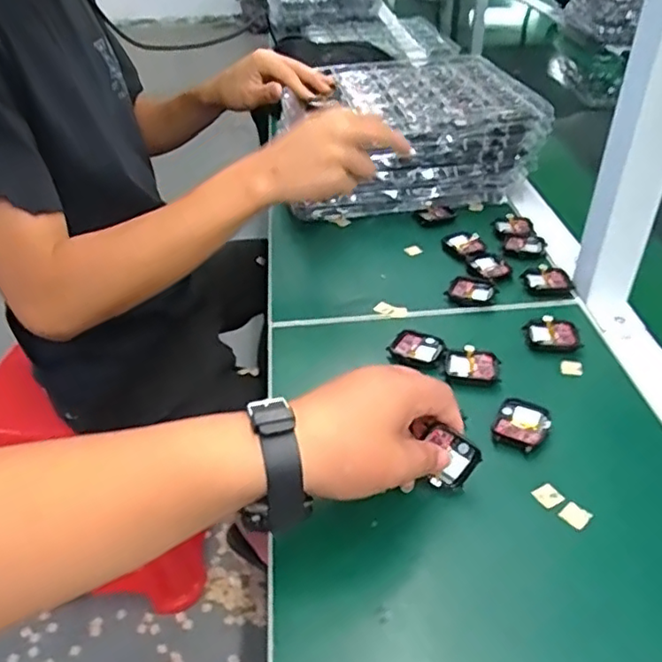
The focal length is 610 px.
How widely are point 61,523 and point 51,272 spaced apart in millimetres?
315

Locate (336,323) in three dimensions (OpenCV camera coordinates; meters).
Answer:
(0.005, -0.007, 0.579)

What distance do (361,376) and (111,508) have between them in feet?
0.513

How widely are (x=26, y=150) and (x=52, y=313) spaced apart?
0.478 feet

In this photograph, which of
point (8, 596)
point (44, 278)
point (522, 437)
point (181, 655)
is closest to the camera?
point (8, 596)

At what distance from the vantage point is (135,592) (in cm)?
112.3

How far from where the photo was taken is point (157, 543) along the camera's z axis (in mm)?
338

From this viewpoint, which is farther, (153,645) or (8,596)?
(153,645)

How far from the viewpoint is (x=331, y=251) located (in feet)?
2.289

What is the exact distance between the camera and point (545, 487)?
0.422m

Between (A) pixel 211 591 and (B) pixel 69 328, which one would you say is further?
(A) pixel 211 591

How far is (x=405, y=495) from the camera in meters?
0.413

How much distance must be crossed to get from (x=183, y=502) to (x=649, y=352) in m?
0.407

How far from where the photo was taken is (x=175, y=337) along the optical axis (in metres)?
0.790

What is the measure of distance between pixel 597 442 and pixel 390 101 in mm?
485

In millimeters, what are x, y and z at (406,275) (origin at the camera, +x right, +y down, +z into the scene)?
(80, -58, 647)

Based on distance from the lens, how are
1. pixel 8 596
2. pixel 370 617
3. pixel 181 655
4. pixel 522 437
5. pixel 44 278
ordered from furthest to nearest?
pixel 181 655 → pixel 44 278 → pixel 522 437 → pixel 370 617 → pixel 8 596

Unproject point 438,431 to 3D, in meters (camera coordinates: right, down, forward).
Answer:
(0.072, 0.067, 0.409)

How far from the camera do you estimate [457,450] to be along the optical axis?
41.3 centimetres

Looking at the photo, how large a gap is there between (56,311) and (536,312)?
0.445 m

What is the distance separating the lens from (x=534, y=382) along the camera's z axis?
1.654 ft

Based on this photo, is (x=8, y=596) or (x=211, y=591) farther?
(x=211, y=591)

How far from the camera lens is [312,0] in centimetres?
149.3
